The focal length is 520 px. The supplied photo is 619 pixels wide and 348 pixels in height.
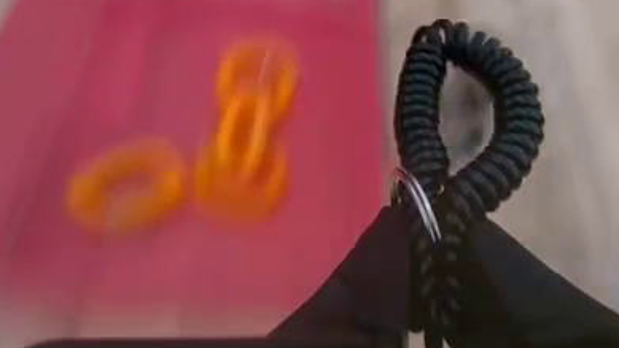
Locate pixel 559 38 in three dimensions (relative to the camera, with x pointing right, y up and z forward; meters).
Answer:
(0.202, 0.109, 0.389)

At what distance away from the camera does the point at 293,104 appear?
0.331 metres

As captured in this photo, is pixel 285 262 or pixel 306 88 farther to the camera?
pixel 306 88

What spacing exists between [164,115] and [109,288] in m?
0.105

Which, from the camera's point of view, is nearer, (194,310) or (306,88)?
(194,310)

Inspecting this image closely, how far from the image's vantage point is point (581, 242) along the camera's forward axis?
299 mm

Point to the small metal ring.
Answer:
(414, 194)

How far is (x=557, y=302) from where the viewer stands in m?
0.063

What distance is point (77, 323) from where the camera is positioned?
25.5 cm

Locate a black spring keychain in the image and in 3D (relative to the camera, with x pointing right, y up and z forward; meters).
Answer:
(465, 127), at (0.103, 0.030, 0.328)

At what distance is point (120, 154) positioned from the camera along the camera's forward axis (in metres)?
0.295

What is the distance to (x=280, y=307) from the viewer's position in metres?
0.264

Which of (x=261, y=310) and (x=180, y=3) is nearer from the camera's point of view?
(x=261, y=310)

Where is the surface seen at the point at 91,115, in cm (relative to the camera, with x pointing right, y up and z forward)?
(-12.5, 3.5, 31.3)

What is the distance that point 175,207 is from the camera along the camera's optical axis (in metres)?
0.286

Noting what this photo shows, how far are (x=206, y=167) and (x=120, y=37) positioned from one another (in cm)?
11.9

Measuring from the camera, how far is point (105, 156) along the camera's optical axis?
0.299 m

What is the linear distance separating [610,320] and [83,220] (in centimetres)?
26.5

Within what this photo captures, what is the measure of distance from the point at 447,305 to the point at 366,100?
0.844 feet
